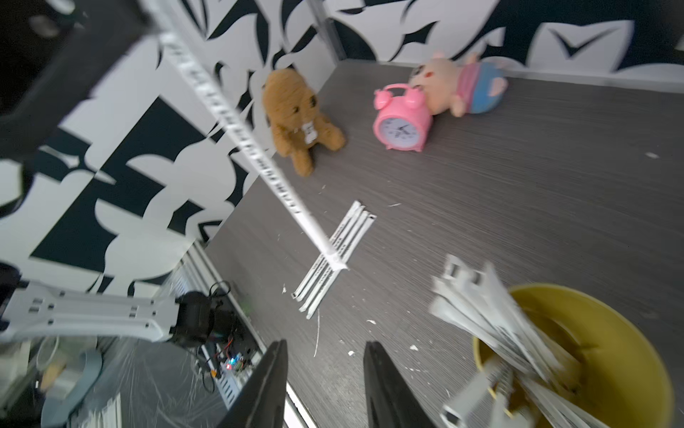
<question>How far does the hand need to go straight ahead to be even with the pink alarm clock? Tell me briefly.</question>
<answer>About 42.1 centimetres along the axis.</answer>
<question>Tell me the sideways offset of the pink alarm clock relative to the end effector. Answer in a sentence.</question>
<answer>It comes to 13.6 centimetres right.</answer>
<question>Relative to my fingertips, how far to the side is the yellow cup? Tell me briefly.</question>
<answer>Should be 23.4 centimetres right.</answer>
